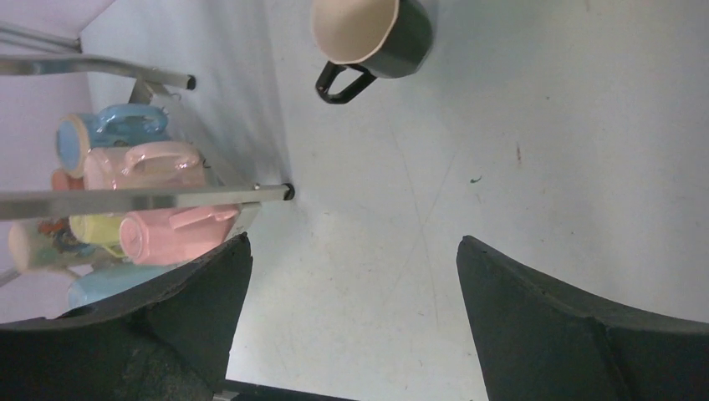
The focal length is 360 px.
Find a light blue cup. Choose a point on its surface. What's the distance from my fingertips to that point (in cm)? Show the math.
Where the fingertips would meet: at (353, 241), depth ≈ 14.9 cm
Light blue cup: at (129, 124), depth ≈ 46.5 cm
Forward = object depth - fingertip depth = 46.5 - 14.9 = 31.6 cm
Right of the fingertips ≈ -29.6 cm
Down from the fingertips ≈ -11.6 cm
Distance = sqrt(forward^2 + right^2 + down^2) = sqrt(31.6^2 + (-29.6)^2 + (-11.6)^2) = 44.8 cm
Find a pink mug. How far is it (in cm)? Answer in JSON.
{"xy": [168, 236], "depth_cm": 39.9}
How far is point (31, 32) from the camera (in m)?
0.715
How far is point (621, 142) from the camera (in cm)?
29.8
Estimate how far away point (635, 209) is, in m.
0.297
